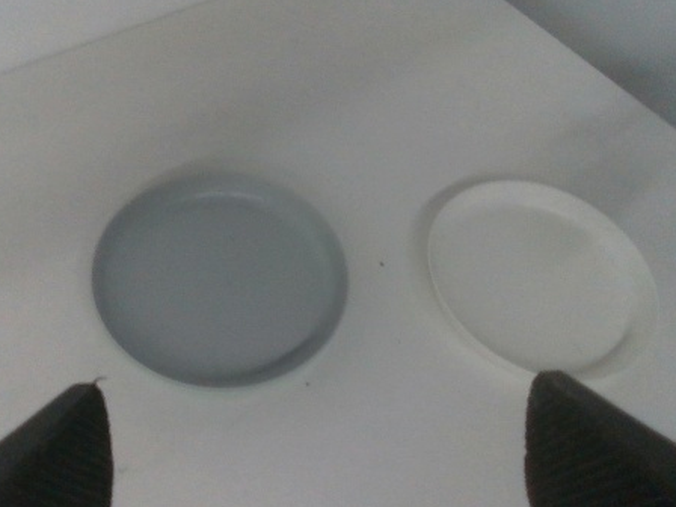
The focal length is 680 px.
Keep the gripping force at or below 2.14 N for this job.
### Distance of pixel (88, 180) from the lens in metres? Leave out the unit.
0.566

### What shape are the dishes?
Round and shallow.

### Quick one: depth of the white shallow bowl near (539, 276) in metres? Leave out the unit.
0.586

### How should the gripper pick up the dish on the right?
Grip it gently by the rim.

### What's the depth to the pale grey shallow round bowl near (221, 276) in metres? Leave out the unit.
0.528

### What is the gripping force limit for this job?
2.14 N

### Let me check the distance from the white shallow bowl near (539, 276) to the pale grey shallow round bowl near (221, 276). In metres, please. Leave out the unit.
0.265

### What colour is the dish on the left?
The dish on the left is grey.

